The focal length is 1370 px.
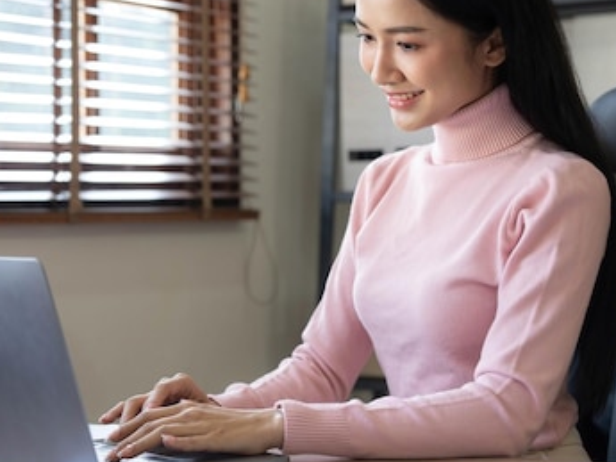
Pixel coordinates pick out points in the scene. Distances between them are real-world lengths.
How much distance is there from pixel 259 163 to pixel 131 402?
2329 millimetres

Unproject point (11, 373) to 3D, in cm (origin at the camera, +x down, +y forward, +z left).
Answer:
(13, 123, 27)

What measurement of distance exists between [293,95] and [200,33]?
18.0 inches

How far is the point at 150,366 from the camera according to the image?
136 inches

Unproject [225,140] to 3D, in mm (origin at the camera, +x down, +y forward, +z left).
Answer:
(-248, 3713, 223)

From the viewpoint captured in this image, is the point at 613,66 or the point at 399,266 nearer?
the point at 399,266

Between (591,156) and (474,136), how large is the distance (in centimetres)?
15

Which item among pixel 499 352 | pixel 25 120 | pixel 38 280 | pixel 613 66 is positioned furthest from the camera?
pixel 613 66

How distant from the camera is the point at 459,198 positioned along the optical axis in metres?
1.72

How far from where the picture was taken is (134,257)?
3.38 metres

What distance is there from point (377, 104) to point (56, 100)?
3.36ft

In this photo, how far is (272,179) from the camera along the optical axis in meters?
3.90

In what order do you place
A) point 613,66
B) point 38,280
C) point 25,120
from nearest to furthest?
point 38,280 → point 25,120 → point 613,66

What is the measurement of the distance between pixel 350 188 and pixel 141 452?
2553 millimetres

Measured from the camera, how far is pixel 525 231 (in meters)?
1.57

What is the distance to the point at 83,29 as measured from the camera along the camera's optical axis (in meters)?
3.21

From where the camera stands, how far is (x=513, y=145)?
5.67ft

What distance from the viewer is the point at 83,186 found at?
3235mm

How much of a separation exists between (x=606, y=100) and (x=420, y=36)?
495 mm

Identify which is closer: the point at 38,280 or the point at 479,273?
the point at 38,280

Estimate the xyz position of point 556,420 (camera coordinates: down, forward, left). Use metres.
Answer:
(0.22, 1.63, -0.29)

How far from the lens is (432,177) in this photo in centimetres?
178

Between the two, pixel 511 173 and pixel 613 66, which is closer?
pixel 511 173
